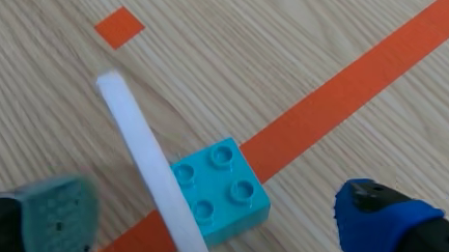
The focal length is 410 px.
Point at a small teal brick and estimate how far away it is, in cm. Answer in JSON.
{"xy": [223, 192], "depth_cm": 14.8}
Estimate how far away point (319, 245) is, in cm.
16.4
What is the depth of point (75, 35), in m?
0.204
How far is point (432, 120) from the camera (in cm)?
18.3
